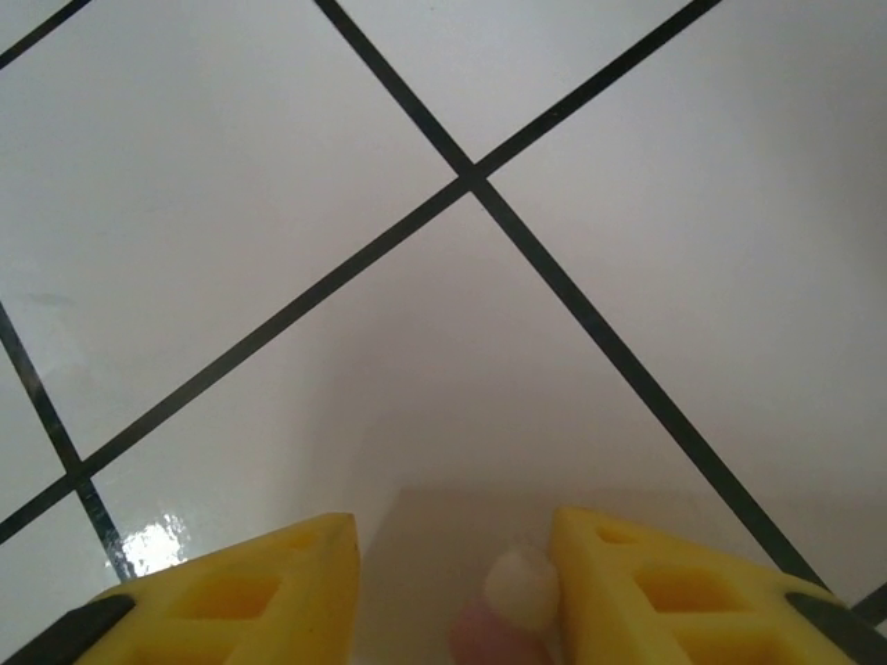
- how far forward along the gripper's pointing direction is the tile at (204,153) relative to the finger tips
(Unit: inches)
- 2 in
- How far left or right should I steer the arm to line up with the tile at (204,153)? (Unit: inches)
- 2 in to the left
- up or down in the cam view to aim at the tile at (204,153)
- up
